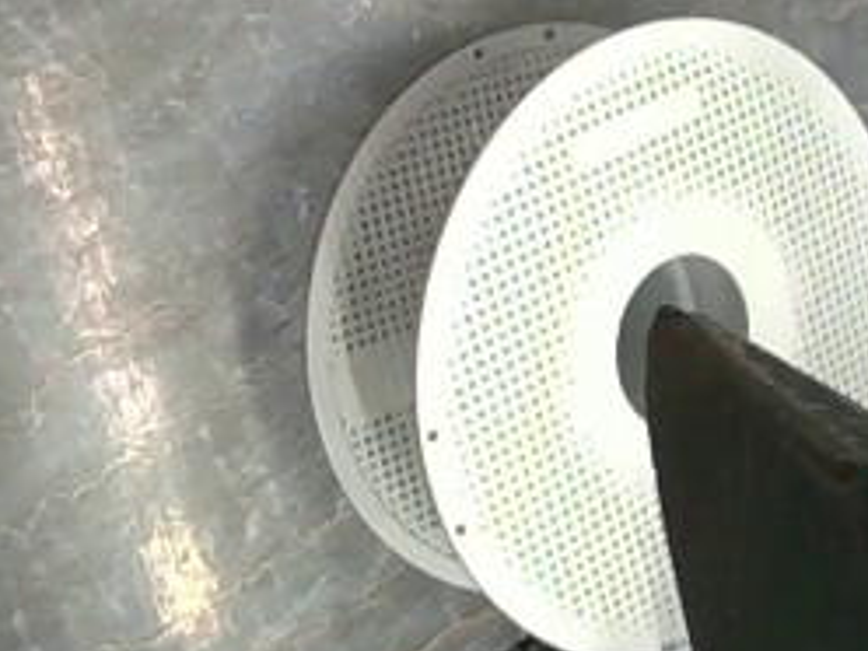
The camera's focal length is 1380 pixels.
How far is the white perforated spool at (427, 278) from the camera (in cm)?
45.5
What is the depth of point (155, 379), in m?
0.41
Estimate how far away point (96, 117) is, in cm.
40.1
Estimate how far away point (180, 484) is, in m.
0.42
